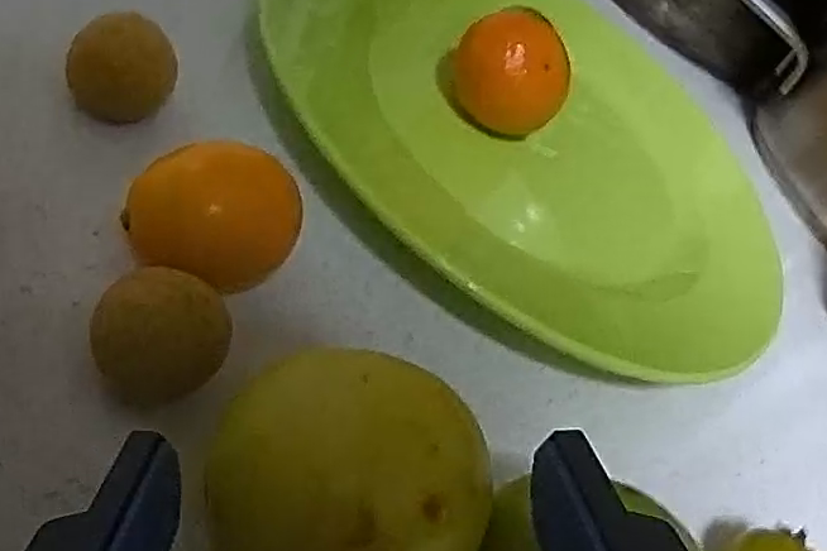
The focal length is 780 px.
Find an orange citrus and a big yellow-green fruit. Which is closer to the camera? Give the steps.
Orange citrus: pixel (214, 214), depth ≈ 15.5 cm
Big yellow-green fruit: pixel (347, 475), depth ≈ 10.8 cm
Compare the depths: 10.8 < 15.5
Closer to the camera: big yellow-green fruit
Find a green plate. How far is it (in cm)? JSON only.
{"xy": [621, 236], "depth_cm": 25.9}
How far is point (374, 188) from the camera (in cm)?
19.4
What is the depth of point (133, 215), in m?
0.158
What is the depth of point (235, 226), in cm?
15.6
